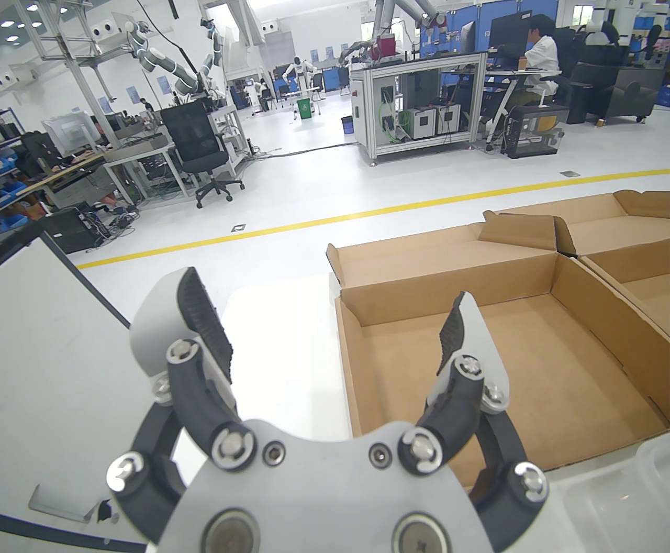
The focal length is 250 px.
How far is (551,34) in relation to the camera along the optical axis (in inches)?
97.07

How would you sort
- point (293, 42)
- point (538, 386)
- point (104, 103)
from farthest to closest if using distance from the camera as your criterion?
point (293, 42) > point (104, 103) > point (538, 386)

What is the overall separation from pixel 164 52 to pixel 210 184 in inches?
76.75

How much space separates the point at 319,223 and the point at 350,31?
16.601ft

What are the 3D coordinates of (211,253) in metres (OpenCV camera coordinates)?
(-0.971, -0.226, 2.097)

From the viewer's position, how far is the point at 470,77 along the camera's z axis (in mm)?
2715

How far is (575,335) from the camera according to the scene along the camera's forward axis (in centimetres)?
29.7

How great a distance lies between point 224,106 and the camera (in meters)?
3.529

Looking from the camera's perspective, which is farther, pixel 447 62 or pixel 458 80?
pixel 458 80

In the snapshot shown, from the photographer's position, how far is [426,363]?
310 mm

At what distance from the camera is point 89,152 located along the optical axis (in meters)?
3.052

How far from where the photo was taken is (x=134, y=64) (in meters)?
3.806

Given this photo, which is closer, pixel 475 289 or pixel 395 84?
pixel 475 289

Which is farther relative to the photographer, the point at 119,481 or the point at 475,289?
the point at 475,289

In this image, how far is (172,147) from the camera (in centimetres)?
283.7

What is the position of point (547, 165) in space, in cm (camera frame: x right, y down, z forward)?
(211.5, -109.7, 224.9)

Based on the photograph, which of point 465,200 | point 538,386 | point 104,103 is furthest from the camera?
point 104,103

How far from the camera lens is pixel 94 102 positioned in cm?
331.3

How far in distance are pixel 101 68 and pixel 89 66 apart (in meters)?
0.527

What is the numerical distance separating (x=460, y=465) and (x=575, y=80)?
495.9cm

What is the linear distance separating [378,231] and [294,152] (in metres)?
2.699

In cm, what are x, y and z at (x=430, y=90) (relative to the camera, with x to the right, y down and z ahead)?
(129.1, -235.3, 298.3)

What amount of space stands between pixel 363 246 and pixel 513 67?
3.303 m
